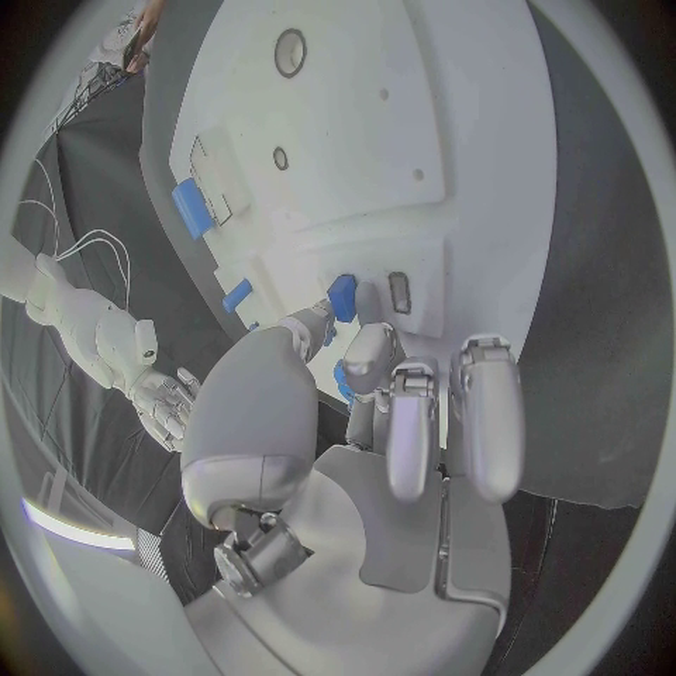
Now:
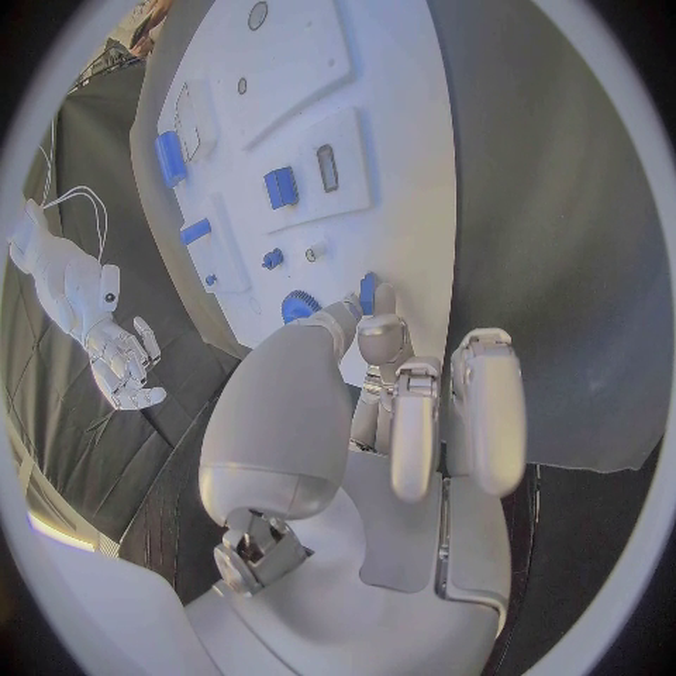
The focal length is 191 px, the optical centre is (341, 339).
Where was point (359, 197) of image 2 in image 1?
[432, 328]
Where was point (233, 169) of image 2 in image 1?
[275, 242]
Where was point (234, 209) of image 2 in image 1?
[279, 277]
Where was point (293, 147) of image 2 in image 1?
[358, 256]
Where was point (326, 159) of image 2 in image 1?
[399, 285]
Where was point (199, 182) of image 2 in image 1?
[231, 236]
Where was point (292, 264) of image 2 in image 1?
[347, 340]
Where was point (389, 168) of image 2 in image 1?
[465, 307]
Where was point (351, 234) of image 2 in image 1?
[415, 342]
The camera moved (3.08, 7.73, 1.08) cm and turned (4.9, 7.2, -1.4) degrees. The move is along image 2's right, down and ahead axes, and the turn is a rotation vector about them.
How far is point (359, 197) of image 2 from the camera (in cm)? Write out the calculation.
In image 1: (432, 328)
Lens distortion: too large to triangulate
Depth by eye ≈ 10.8 cm
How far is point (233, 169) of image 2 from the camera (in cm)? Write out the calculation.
In image 1: (275, 242)
Lens distortion: too large to triangulate
Depth by eye ≈ 14.4 cm
